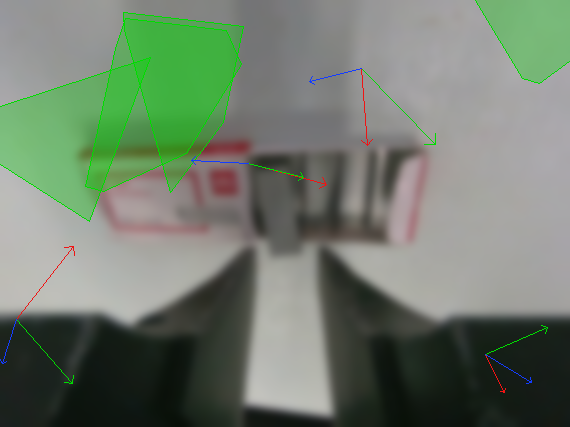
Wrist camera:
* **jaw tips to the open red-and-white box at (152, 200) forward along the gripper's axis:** 9 mm
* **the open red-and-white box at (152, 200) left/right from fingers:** left by 52 mm
